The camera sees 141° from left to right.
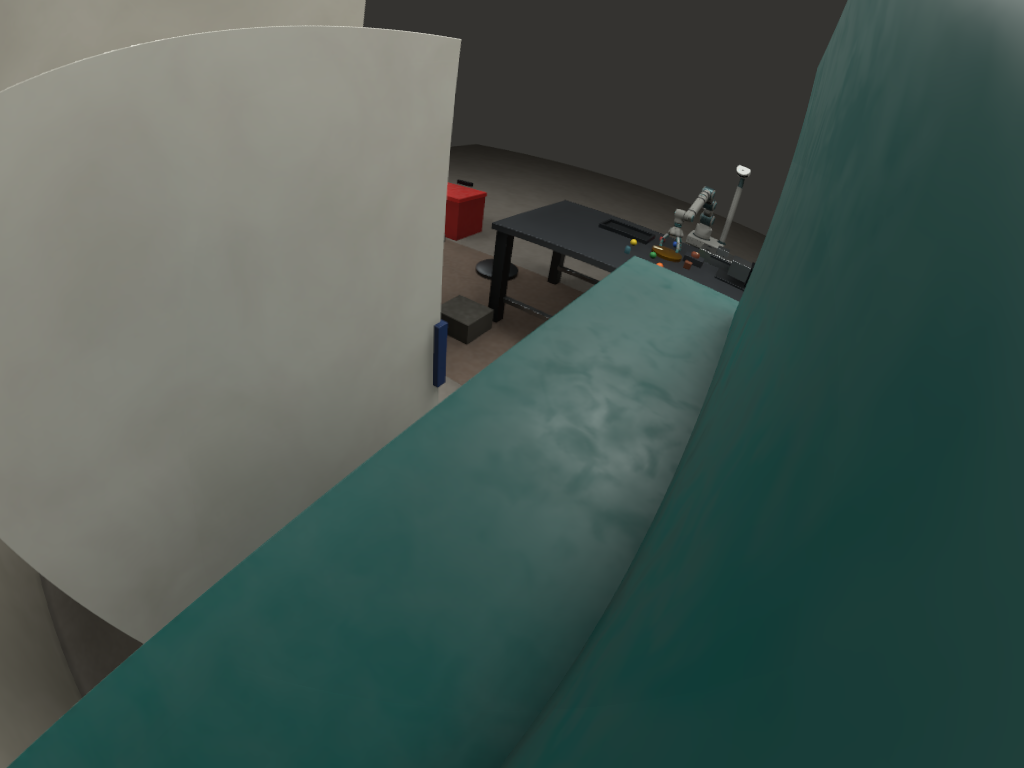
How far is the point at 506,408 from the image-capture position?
0.882 feet

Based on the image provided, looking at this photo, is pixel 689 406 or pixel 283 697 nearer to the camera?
pixel 283 697

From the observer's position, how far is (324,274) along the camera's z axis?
29.84 inches

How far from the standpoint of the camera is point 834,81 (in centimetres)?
12.1

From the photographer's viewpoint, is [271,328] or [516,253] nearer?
[271,328]

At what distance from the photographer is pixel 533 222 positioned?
118.05 inches

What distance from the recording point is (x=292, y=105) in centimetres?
50.7

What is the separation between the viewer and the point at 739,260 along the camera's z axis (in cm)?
265.6

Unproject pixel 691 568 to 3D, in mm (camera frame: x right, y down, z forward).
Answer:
(38, 39, 76)

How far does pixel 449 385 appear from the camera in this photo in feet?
9.040

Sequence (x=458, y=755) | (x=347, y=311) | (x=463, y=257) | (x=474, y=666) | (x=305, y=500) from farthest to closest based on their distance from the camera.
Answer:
(x=463, y=257) → (x=305, y=500) → (x=347, y=311) → (x=474, y=666) → (x=458, y=755)

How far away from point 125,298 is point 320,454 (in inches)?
25.60

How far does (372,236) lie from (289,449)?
52.6cm

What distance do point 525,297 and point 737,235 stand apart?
6176mm

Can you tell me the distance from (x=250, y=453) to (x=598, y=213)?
11.359ft

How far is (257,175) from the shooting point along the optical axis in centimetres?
52.8

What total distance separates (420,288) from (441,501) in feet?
2.989

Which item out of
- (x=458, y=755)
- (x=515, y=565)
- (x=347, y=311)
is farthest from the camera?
(x=347, y=311)

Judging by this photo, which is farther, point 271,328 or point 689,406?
point 271,328

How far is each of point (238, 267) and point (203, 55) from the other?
362 millimetres

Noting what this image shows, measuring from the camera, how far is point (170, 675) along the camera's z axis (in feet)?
0.350

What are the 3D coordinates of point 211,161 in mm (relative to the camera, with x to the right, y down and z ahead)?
(-451, -334, 446)

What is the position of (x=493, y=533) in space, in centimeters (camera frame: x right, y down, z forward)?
(-0.9, 7.5, 19.9)
